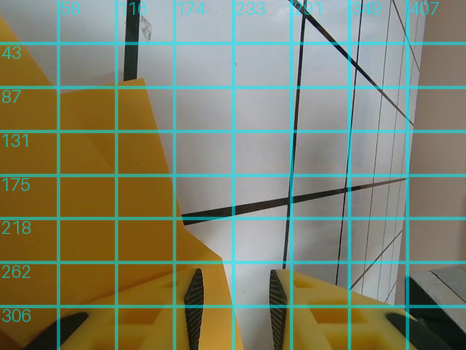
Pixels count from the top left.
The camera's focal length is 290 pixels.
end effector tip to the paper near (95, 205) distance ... 51 millimeters.
